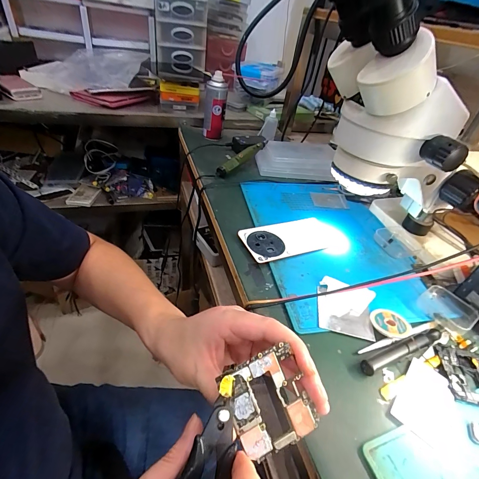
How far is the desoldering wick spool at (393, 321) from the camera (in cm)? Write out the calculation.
Opposite edges: (370, 313), (409, 334)
True size parallel to the image plane ≈ 5.5 cm
Apparent size = √((409 − 370)² + (334 − 313)²) = 44 px
Focal length ≈ 280 px
Depth = focal length × true size / apparent size = 280 × 5.5 / 44 = 35.0 cm
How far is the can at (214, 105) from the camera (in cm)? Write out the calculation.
Opposite edges: (218, 70), (212, 140)
True size parallel to the image plane ≈ 17.6 cm
Apparent size = √((218 − 212)² + (140 − 70)²) = 70 px
Depth = focal length × true size / apparent size = 280 × 17.6 / 70 = 70.4 cm
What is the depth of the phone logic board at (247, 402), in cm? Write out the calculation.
Opposite edges: (252, 357), (293, 443)
True size parallel to the image plane ≈ 6.5 cm
Apparent size = √((293 − 252)² + (443 − 357)²) = 95 px
Depth = focal length × true size / apparent size = 280 × 6.5 / 95 = 19.2 cm
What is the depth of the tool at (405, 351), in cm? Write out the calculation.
Opposite edges: (361, 370), (440, 331)
True size parallel to the image plane ≈ 10.1 cm
Apparent size = √((440 − 361)² + (370 − 331)²) = 88 px
Depth = focal length × true size / apparent size = 280 × 10.1 / 88 = 32.1 cm
